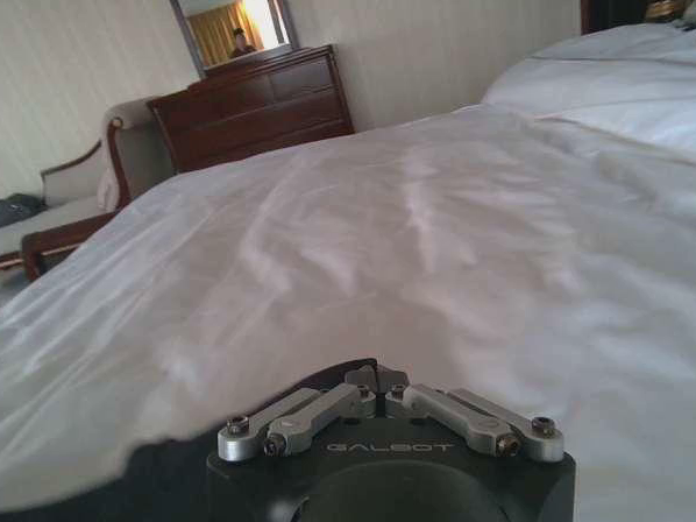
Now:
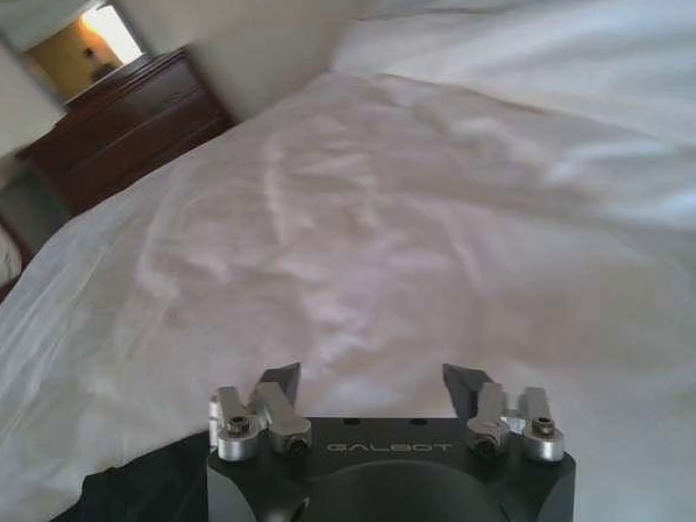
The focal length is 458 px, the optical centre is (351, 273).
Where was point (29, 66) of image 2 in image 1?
[186, 29]
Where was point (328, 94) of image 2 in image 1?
[484, 124]
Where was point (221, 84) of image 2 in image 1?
[351, 91]
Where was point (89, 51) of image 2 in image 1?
[238, 31]
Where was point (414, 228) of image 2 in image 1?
[635, 310]
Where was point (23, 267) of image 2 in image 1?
[121, 206]
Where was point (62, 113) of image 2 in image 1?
[198, 77]
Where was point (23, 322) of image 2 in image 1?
[110, 260]
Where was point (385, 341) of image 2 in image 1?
[595, 460]
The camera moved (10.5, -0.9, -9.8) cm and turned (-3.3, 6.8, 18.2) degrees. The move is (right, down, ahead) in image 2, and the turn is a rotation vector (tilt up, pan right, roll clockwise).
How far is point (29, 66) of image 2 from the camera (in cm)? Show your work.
In image 1: (186, 29)
Lens distortion: small
With the camera's turn undone = (186, 29) rotated by (3.3, -6.8, -18.2) degrees = (35, 57)
Shift in y = 57 - 66 = -9 px, too small to triangulate
Depth ~ 267.4 cm
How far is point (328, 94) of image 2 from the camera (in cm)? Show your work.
In image 1: (484, 124)
Lens distortion: small
With the camera's turn undone = (484, 124) rotated by (3.3, -6.8, -18.2) degrees = (373, 72)
Shift in x = 373 - 328 = 45 px
Pixels from centre = 373 - 351 = 22 px
Depth = (focal length * move right - pixels from centre * move ahead) / shift = (458 * 10.5 - 22 * (-9.8)) / 45 = (4809 - (-215.6)) / 45 = 5024.6 / 45 = 111.7 cm
